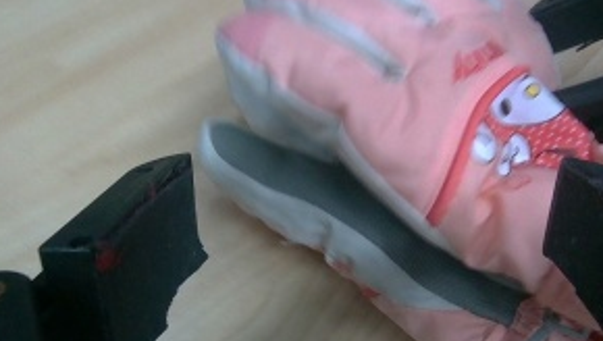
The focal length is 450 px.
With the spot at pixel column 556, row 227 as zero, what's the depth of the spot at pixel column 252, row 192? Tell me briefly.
Around 7.5 centimeters deeper.
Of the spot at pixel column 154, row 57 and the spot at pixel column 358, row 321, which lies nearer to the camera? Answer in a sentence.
That's the spot at pixel column 358, row 321.
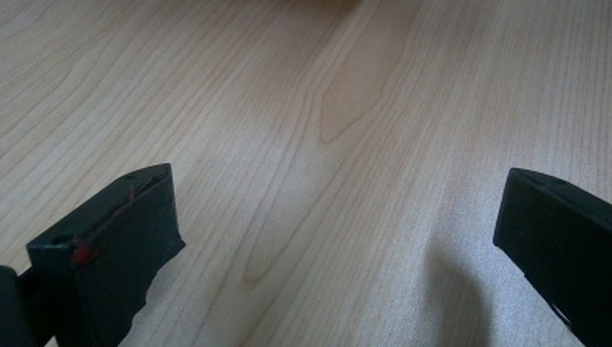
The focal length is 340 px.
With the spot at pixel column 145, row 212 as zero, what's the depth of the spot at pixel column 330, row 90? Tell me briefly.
Around 7.2 centimeters deeper.
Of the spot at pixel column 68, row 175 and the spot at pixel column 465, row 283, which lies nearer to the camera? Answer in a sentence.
That's the spot at pixel column 465, row 283.
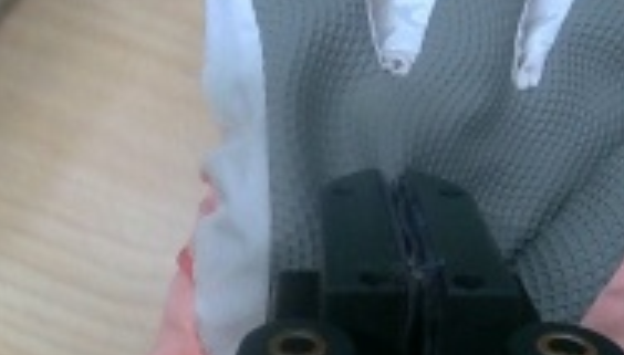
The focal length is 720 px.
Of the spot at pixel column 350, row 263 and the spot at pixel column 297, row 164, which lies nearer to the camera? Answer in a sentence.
That's the spot at pixel column 350, row 263.
